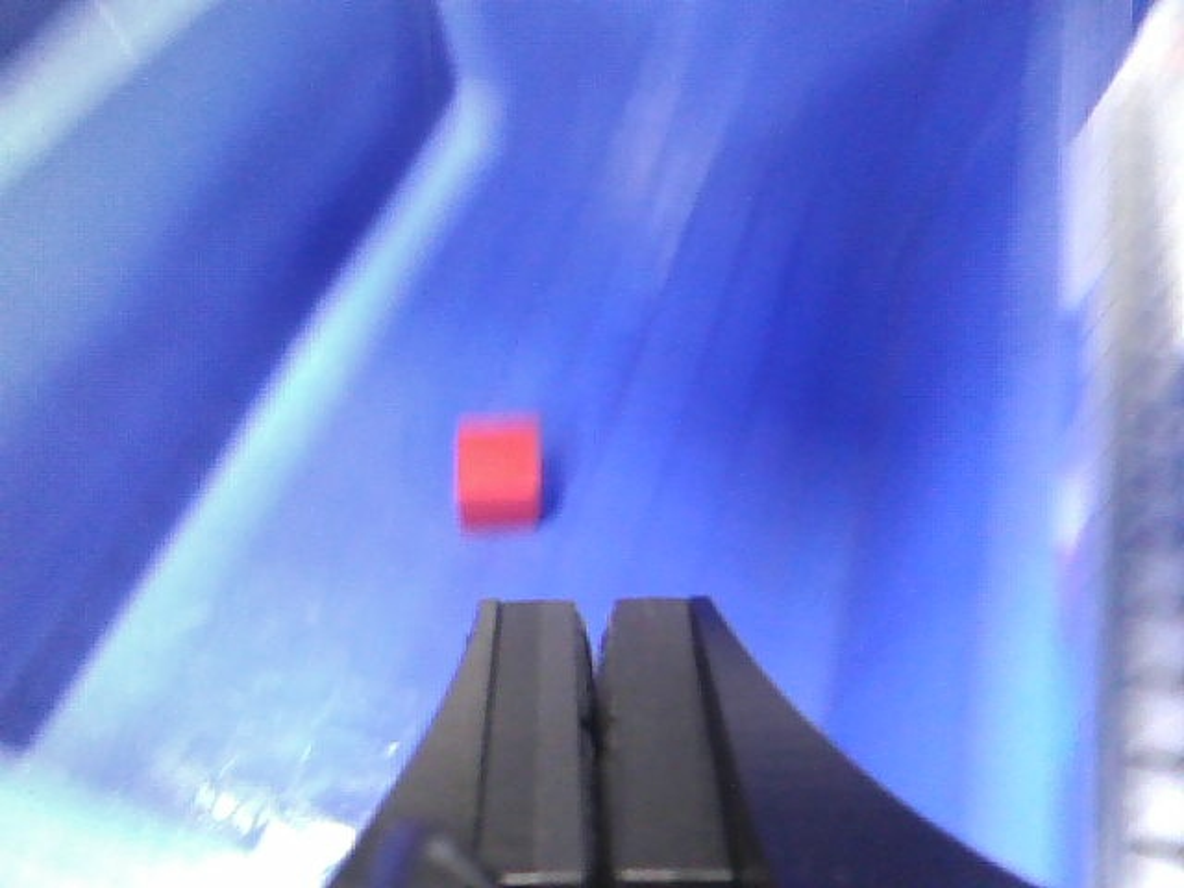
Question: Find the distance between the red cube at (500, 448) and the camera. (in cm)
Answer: 38.9 centimetres.

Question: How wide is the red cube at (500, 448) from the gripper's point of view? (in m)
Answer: 0.036 metres.

